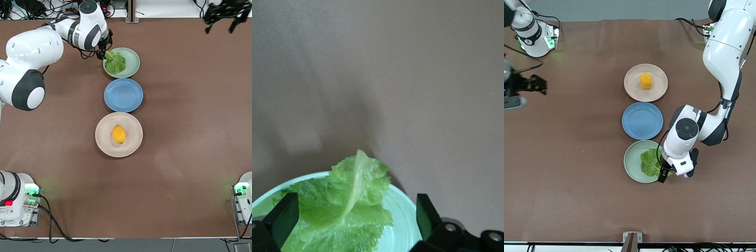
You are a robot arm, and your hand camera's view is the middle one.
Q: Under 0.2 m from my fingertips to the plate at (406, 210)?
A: Yes
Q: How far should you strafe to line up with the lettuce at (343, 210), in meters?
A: Close to 0.014 m left.
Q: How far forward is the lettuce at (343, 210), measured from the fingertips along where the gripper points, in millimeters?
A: About 17 mm.
